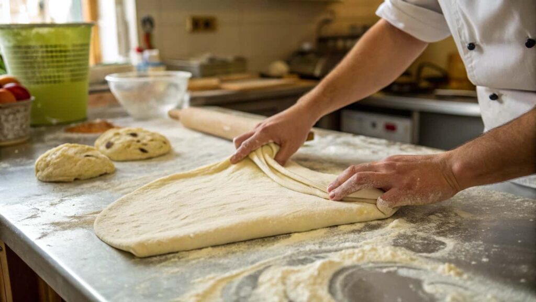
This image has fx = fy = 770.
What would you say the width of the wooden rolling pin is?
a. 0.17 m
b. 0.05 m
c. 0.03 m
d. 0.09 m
b

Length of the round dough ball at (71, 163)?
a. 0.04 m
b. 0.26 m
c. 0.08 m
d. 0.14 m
d

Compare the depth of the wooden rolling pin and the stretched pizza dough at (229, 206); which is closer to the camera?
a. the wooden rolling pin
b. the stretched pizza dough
b

